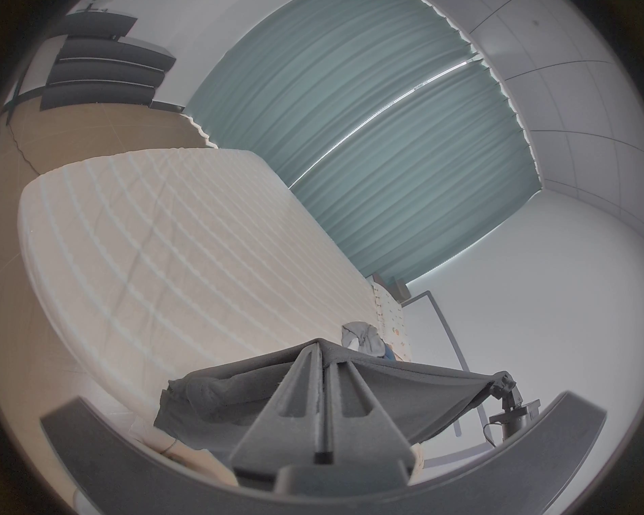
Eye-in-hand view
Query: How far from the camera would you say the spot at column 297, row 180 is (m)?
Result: Around 1.631 meters
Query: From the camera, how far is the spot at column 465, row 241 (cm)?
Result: Around 165.6 centimeters
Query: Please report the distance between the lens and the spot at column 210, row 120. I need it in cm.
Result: Around 140.1 centimeters
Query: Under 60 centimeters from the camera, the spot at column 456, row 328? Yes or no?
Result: No
